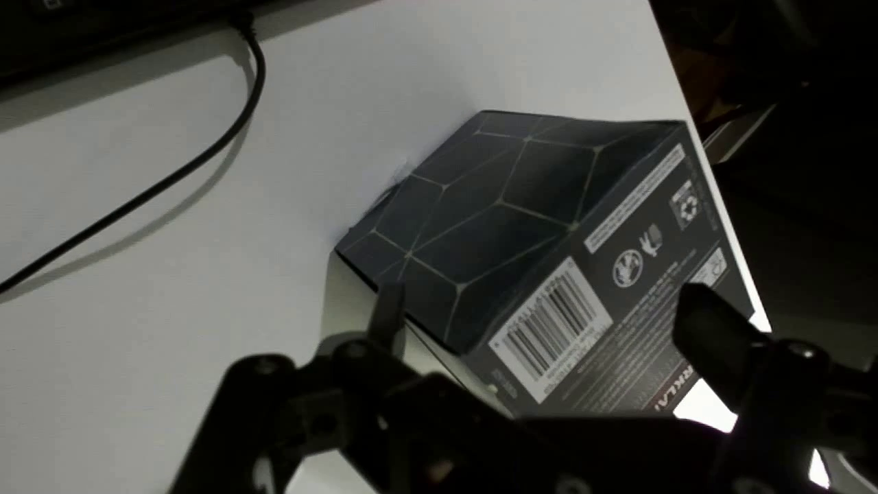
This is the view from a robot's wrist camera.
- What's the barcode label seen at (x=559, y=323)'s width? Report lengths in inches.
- 1.6 inches.
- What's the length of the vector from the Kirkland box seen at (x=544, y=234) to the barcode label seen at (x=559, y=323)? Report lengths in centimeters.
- 3.1 centimeters.
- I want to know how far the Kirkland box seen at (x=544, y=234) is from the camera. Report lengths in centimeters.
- 17.1 centimeters.
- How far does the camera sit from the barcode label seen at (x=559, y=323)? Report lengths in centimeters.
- 17.1 centimeters.
